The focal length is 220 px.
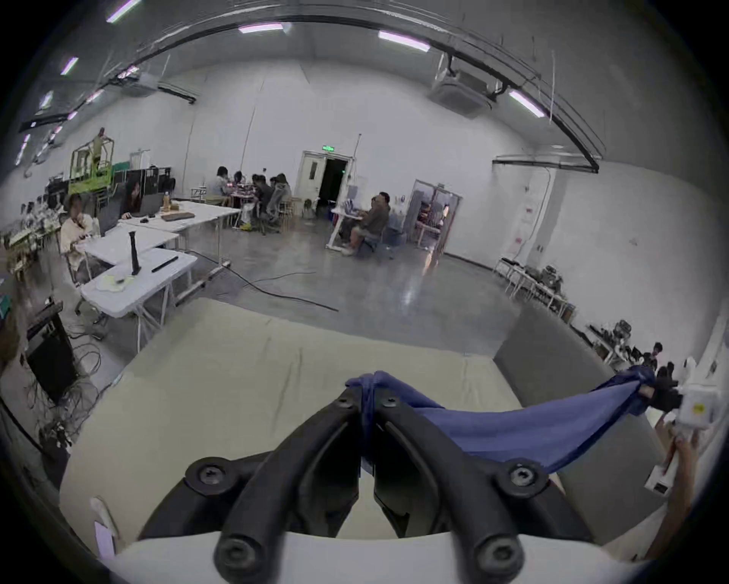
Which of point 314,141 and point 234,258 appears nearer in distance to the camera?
point 234,258

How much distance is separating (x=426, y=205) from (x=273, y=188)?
15.848 ft

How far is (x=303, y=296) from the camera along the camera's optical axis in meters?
2.354

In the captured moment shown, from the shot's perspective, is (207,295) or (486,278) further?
(486,278)

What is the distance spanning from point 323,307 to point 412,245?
17.533ft

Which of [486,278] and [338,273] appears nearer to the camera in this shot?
[338,273]

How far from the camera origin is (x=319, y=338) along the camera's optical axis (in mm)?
1101

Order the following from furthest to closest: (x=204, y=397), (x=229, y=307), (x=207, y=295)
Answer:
(x=207, y=295) → (x=229, y=307) → (x=204, y=397)

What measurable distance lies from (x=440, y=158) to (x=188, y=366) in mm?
7394

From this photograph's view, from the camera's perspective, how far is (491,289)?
16.633ft

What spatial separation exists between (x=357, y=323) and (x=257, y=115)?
23.491 ft

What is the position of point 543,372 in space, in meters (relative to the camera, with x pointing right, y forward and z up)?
(0.973, 0.861, -0.434)

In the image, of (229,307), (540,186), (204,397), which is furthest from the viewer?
(540,186)

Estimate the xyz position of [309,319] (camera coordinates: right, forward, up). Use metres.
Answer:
(-0.524, 2.004, -0.259)

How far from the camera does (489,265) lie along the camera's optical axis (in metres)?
7.262

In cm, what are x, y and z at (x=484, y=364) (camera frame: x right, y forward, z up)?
(79.3, 124.2, -47.7)

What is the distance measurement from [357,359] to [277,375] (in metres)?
0.401

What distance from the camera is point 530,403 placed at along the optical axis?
0.869 m

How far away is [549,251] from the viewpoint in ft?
17.950

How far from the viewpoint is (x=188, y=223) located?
4.530 feet

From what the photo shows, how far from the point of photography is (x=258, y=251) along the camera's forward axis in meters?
3.180

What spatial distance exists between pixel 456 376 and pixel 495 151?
7.838m

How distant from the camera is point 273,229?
4.223 metres
